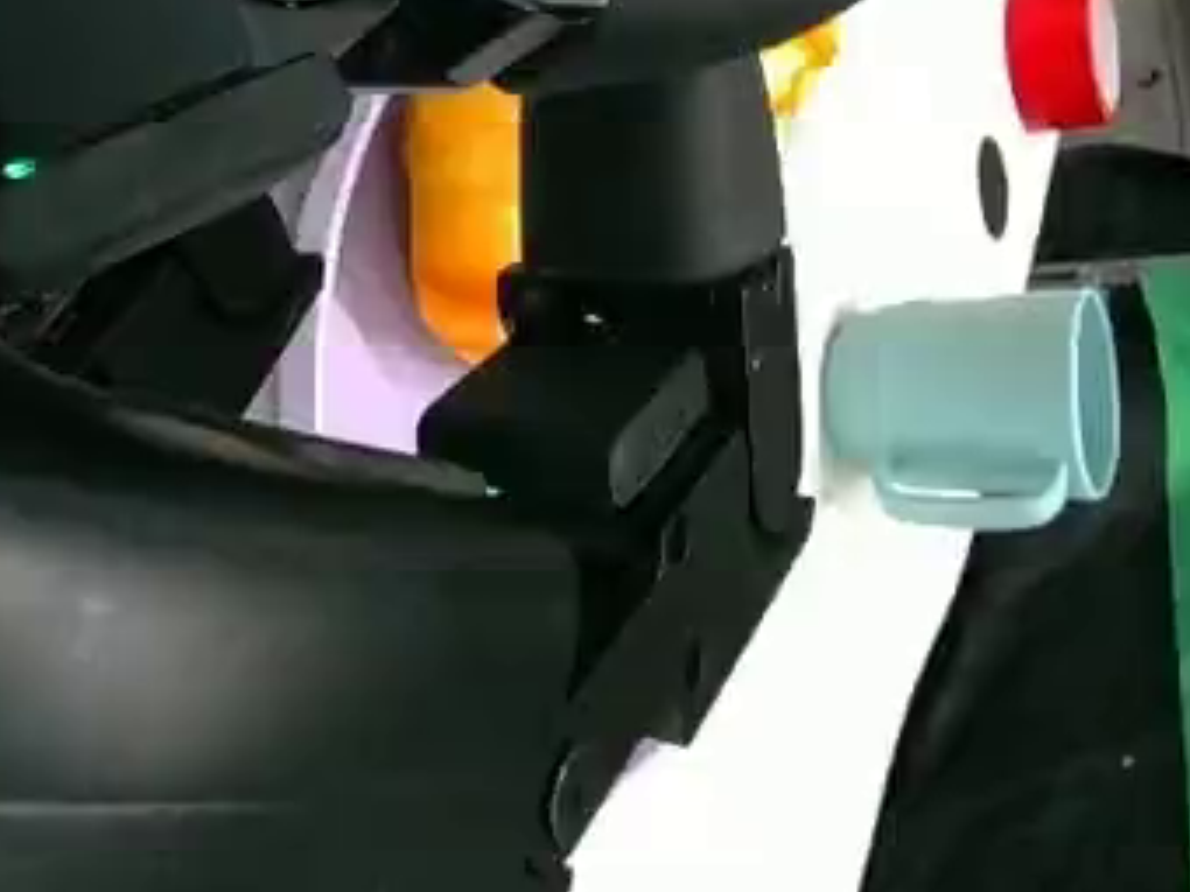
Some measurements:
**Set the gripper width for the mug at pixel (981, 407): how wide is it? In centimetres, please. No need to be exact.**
11 centimetres

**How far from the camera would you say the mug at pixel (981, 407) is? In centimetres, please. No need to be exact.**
48 centimetres

